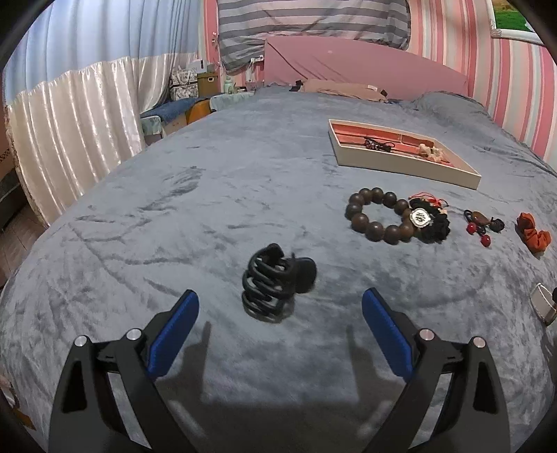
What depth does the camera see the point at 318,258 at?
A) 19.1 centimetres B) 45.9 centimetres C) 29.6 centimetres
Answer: A
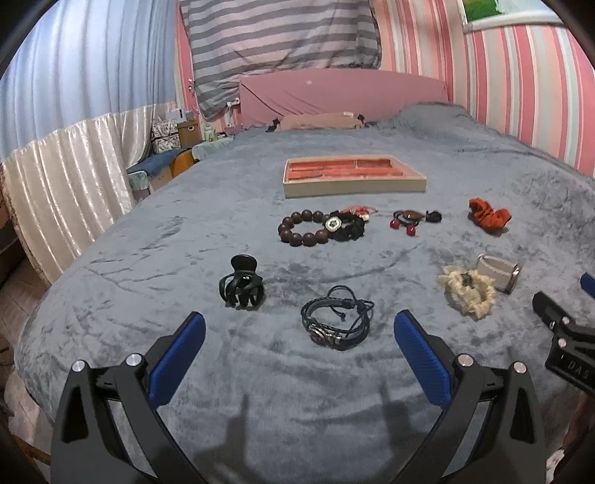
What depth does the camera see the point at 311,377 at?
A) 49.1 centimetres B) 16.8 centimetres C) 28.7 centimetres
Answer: B
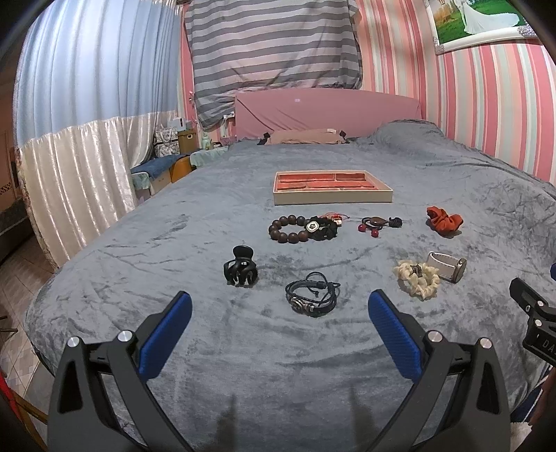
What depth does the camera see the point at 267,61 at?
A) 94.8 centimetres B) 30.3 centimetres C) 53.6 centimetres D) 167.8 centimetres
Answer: D
